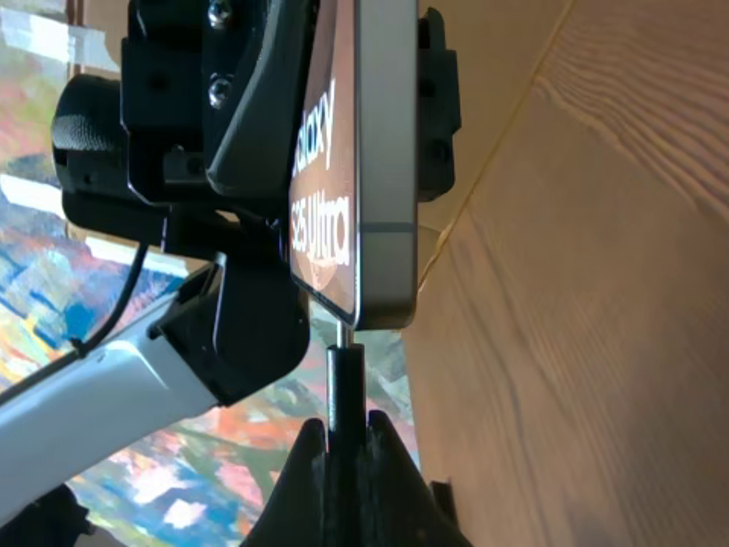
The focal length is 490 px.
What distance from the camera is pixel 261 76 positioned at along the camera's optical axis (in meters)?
0.10

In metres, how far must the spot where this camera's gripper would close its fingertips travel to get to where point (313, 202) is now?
0.05

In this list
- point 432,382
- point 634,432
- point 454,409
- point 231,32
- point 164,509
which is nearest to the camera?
point 231,32

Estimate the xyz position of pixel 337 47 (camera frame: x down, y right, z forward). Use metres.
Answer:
(-0.033, -0.004, 0.073)

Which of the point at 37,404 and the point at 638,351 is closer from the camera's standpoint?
the point at 37,404

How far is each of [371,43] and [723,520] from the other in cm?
33.3

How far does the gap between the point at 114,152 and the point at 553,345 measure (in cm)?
40.2

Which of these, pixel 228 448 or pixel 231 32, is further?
pixel 228 448

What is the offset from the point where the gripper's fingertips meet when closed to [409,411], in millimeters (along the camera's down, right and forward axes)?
(254, 99, 950)

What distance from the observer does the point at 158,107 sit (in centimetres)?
14.2

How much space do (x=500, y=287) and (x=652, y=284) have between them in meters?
0.22

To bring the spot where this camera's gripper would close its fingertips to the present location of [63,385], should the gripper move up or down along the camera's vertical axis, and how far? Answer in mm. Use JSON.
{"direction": "down", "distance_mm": 23}

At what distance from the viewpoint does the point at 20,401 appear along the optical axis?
246mm

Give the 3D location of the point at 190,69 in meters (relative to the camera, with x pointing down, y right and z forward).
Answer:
(-0.062, -0.053, 0.146)

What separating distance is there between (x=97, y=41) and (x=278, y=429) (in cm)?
81.6

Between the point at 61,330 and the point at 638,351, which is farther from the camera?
the point at 61,330

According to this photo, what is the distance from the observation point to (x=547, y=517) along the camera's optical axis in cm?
40.7

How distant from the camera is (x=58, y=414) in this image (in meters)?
0.24

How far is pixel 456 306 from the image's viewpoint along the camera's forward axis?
0.69 m

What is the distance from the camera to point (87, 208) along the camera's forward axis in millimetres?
216

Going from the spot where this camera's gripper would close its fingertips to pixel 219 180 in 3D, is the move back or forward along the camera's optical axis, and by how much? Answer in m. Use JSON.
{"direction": "forward", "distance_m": 0.033}

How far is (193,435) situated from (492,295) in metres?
0.81

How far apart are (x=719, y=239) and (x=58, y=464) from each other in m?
0.42

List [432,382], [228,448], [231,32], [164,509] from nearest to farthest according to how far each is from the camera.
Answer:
[231,32]
[432,382]
[228,448]
[164,509]

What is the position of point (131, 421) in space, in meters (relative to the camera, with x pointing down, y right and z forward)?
(0.077, -0.121, 0.248)

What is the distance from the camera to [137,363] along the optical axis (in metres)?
0.23

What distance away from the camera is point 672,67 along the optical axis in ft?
1.39
